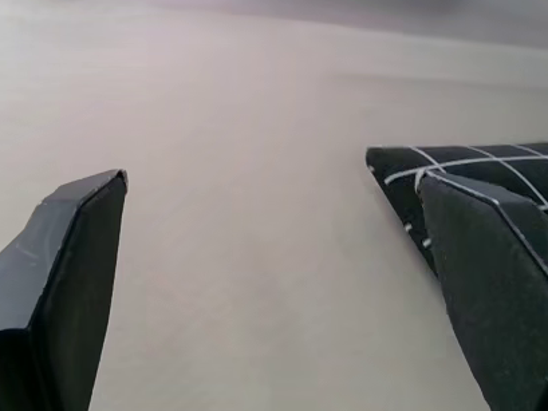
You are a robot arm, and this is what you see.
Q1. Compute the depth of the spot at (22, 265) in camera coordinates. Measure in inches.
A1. 2.6 in

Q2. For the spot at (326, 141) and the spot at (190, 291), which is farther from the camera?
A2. The spot at (326, 141)

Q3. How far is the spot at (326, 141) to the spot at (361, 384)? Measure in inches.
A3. 4.9 in

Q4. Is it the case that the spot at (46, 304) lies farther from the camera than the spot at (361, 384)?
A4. No

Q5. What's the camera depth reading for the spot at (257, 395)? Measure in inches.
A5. 6.7 in

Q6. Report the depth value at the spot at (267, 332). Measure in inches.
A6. 7.4 in

